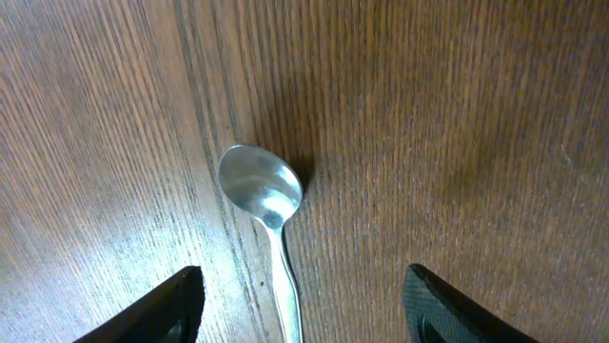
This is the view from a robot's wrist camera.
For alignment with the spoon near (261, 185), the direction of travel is left.
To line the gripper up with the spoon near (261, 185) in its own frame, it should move 1.5 cm left and 2.1 cm up.
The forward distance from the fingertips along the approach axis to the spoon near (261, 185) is 2.4 cm.
